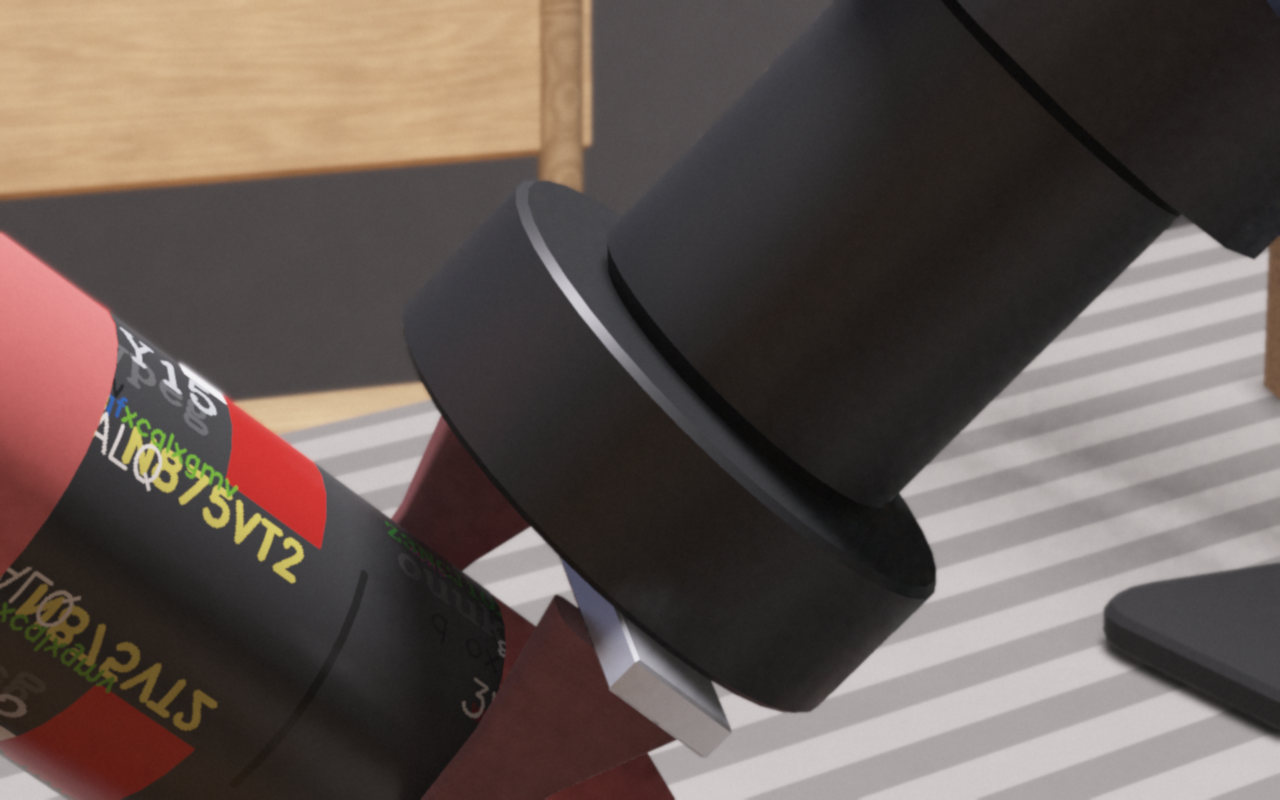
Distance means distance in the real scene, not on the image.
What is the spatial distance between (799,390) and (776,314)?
1.1 centimetres

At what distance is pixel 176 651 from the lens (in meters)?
0.605

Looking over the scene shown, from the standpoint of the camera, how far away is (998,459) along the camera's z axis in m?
1.322

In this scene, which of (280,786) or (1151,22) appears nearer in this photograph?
(1151,22)

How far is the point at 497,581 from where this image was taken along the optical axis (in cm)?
119.8

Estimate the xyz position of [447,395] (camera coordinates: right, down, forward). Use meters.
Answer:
(-0.027, -0.001, 0.611)

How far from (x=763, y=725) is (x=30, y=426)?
50.6 centimetres

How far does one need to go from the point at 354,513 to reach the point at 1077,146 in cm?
11.7

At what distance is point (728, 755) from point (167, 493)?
0.467 meters

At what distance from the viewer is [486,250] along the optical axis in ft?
2.040

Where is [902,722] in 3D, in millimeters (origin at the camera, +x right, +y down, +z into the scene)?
(64, 79, 1081)

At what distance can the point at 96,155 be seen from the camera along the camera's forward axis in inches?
102.38

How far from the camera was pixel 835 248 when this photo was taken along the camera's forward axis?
1.981 feet

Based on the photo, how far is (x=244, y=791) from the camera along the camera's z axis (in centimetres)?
61.8

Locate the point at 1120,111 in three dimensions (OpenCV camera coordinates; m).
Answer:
(0.064, -0.038, 0.585)

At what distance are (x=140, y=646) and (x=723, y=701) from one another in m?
0.503

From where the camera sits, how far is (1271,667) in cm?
108.5

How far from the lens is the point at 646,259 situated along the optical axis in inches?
24.31

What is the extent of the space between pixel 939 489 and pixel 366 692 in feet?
2.236
